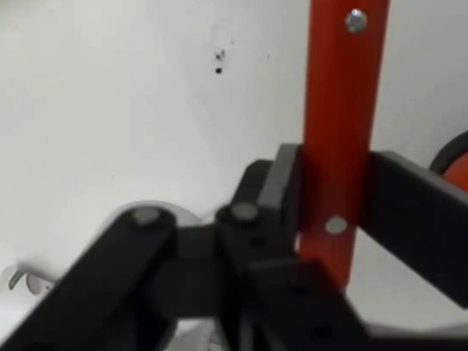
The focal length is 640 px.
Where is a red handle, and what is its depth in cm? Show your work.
Pixel: (350, 61)
Edges: (304, 109), (373, 117)
Span in the image = sqrt((373 - 304)^2 + (117 - 109)^2) = 69 px
Actual span: about 1.6 cm
Distance from the camera = focal length * actual span / span in the image = 640 * 1.6 / 69 = 14.8 cm
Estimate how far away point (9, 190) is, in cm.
37.8
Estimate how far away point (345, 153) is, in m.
0.15
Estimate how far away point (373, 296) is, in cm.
35.2
